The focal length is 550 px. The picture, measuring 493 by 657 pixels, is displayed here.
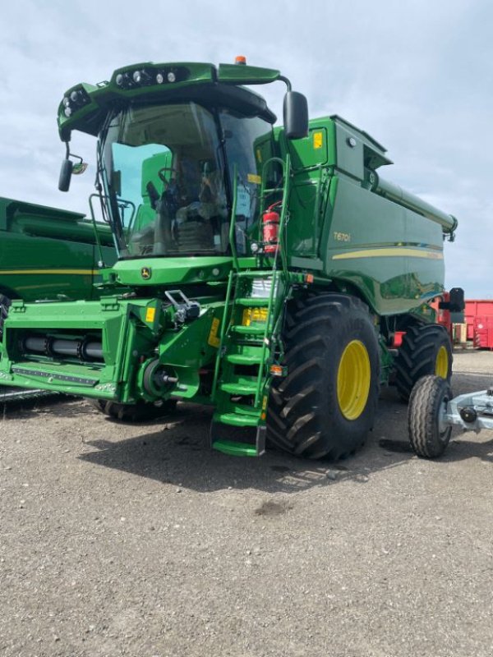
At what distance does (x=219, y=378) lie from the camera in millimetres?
4242

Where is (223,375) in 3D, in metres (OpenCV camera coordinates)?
(-0.18, 0.36, 4.23)

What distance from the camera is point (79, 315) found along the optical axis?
4.32m

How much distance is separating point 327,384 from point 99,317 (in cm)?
185

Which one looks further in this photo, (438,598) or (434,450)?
(434,450)

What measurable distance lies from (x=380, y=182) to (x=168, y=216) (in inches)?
115

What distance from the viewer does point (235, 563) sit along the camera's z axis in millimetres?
2922

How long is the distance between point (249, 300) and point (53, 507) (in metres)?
2.04

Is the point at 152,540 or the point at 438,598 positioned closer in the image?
the point at 438,598

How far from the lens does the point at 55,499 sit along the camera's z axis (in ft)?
12.3

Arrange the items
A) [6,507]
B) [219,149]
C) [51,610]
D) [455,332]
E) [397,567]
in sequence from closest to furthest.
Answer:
1. [51,610]
2. [397,567]
3. [6,507]
4. [219,149]
5. [455,332]

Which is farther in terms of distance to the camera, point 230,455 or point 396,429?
point 396,429

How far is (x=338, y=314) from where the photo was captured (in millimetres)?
4613

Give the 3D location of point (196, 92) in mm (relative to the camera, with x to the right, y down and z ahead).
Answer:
(-397, -1885, 4367)

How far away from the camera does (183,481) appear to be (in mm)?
4137

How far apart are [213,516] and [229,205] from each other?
253 cm

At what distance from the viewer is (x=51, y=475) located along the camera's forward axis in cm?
421

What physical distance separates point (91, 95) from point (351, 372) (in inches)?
132

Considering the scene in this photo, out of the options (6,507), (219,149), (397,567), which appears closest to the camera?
(397,567)

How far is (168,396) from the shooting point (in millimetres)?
4141

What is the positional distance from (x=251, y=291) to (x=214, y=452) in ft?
4.87

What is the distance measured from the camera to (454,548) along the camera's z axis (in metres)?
3.11

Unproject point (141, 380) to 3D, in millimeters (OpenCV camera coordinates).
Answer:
(-752, 375, 3928)
